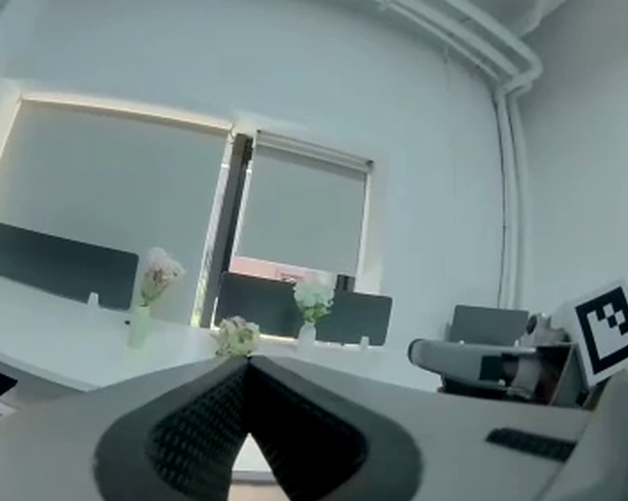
- depth to the surface at column 104, row 118 (m): 0.993
- spatial distance the surface at column 13, row 77 to the pink flowers near column 154, row 275 (m): 1.430
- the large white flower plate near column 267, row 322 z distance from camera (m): large white flower plate not visible
- distance from camera to the surface at column 268, row 375 (m): 0.095
